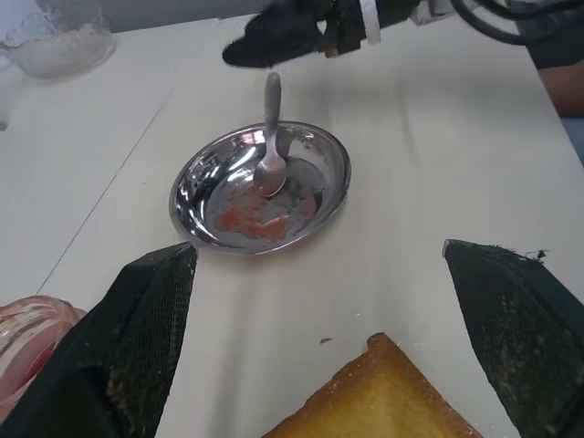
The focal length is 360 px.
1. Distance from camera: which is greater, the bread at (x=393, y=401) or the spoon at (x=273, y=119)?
the spoon
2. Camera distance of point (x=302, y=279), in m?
0.235 m
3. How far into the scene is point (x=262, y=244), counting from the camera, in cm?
25.5 cm
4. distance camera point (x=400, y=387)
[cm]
16.5 cm
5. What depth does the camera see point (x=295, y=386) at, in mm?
193 mm
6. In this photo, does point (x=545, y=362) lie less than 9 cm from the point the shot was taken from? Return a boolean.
true
